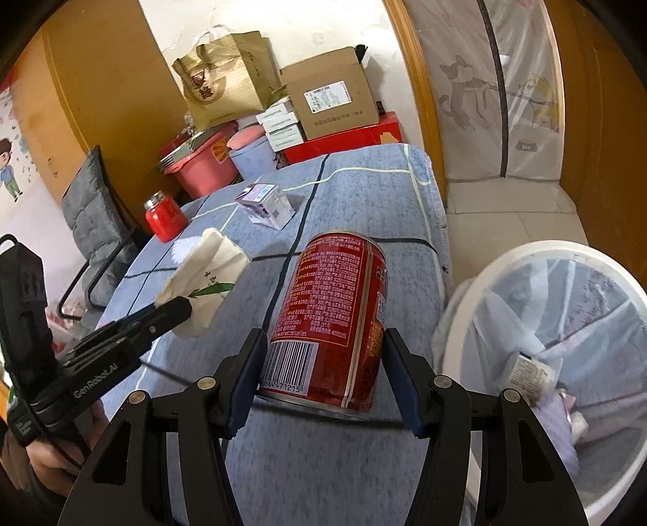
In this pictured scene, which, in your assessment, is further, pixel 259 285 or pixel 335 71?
pixel 335 71

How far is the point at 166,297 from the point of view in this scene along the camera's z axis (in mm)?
173

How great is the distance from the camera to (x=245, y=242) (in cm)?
33.3

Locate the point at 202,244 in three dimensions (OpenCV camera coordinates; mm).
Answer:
(-102, -24, 194)

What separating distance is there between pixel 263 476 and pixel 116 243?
0.719 meters

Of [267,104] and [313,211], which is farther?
[267,104]

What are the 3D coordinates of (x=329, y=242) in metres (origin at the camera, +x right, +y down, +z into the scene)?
(0.004, -0.014, 0.121)

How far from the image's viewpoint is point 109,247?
0.544 meters

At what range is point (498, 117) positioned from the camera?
782 mm

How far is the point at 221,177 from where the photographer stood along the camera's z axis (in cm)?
84.2

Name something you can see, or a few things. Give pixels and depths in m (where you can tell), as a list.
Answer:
- red drink can (335, 323): 0.097 m
- white trash bin (538, 251)

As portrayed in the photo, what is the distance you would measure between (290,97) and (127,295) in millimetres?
699

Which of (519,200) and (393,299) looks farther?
(519,200)

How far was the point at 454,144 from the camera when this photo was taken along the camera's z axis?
0.984 meters

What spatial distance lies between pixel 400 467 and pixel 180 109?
1.307m

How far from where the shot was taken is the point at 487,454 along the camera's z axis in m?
0.049

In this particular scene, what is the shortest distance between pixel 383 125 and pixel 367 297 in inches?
29.06

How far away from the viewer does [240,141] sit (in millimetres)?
784
